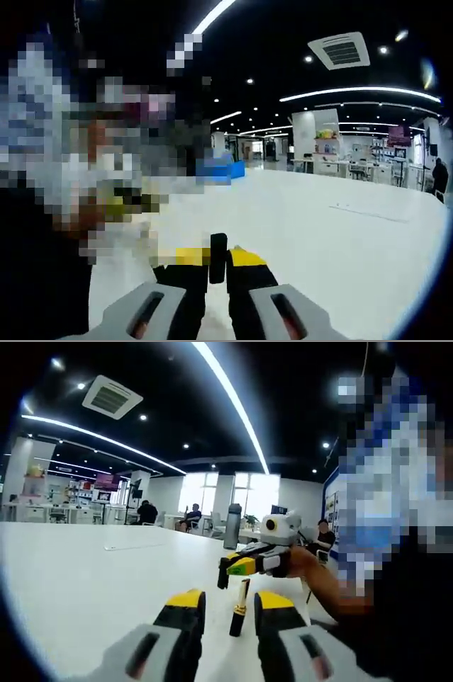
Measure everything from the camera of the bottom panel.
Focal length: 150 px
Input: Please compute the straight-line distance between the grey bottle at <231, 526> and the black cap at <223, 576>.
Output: ~0.53 meters
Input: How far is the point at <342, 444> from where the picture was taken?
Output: ~2.07 meters
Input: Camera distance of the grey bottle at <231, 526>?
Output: ~0.75 meters
